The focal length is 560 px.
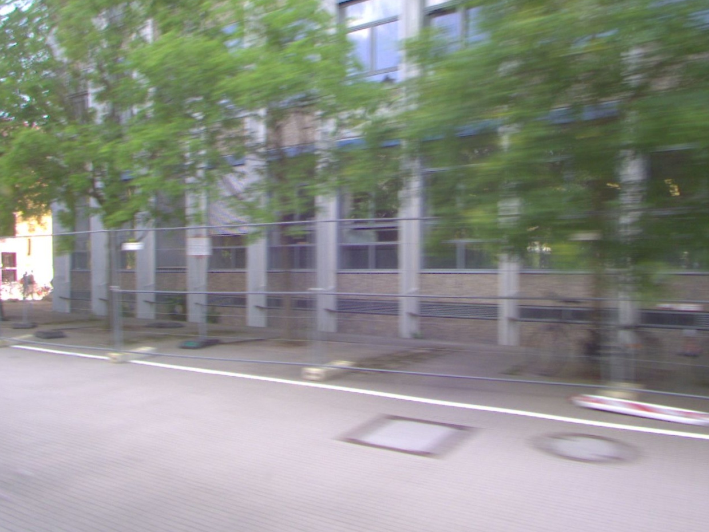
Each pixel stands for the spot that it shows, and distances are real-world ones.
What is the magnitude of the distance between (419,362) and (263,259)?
35.2ft

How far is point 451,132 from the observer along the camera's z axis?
217 inches

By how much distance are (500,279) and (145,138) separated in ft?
29.6

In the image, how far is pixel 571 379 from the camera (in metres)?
7.28

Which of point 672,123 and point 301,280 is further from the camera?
point 301,280

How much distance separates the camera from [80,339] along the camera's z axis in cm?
1089

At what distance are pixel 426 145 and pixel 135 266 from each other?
1783cm

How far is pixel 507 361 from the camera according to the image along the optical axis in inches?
345

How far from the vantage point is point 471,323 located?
14.6 m

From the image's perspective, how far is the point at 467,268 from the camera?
1470 cm

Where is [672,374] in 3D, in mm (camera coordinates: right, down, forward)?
(4499, 1471, 7959)

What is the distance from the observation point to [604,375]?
24.9ft

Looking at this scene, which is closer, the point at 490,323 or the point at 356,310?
the point at 490,323

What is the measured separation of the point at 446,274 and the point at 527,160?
32.4ft

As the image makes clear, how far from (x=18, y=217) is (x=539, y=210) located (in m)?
9.86

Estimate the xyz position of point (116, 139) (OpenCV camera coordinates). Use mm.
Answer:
(-4506, -2300, 10653)

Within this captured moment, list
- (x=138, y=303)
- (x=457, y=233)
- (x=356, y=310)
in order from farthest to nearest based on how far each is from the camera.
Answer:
(x=138, y=303) → (x=356, y=310) → (x=457, y=233)

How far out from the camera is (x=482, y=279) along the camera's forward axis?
1442 centimetres

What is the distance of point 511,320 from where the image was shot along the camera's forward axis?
14.0m

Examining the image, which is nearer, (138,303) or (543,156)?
(543,156)

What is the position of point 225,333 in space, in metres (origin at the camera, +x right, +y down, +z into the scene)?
(-2.88, 1.43, 12.48)

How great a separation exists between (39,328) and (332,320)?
7.64 metres

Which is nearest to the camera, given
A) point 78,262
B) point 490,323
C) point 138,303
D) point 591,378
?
point 591,378
